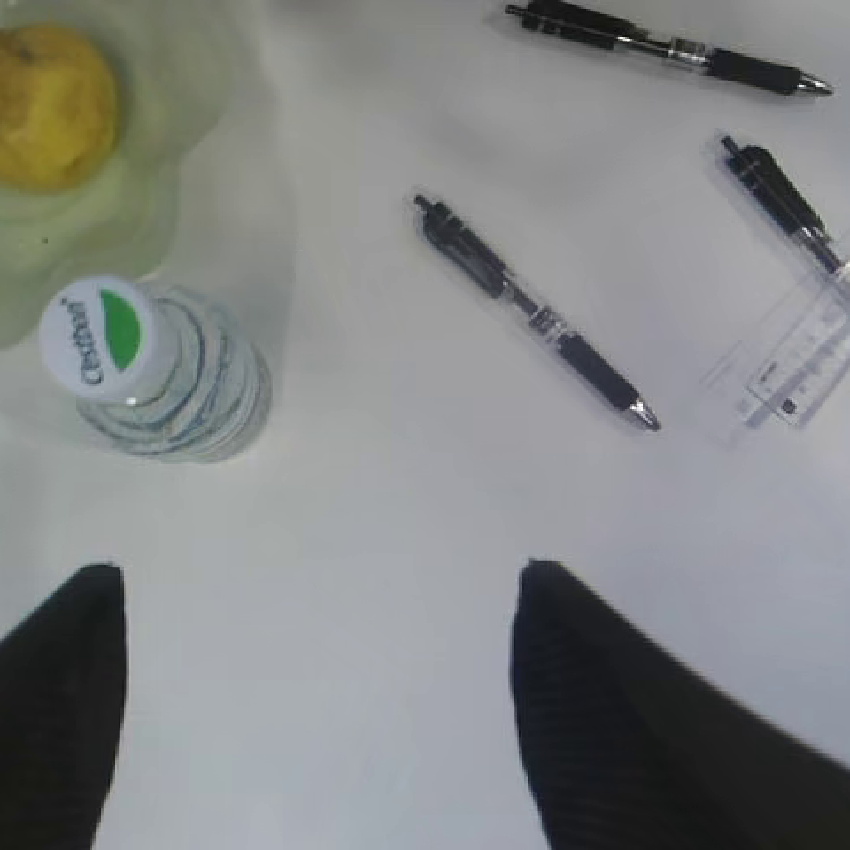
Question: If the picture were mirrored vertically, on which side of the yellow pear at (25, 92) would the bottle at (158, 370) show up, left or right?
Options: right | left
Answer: right

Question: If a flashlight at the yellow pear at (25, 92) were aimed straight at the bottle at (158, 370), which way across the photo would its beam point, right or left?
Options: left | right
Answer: right

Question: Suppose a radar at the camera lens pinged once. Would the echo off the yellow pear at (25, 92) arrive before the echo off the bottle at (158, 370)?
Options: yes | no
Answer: no

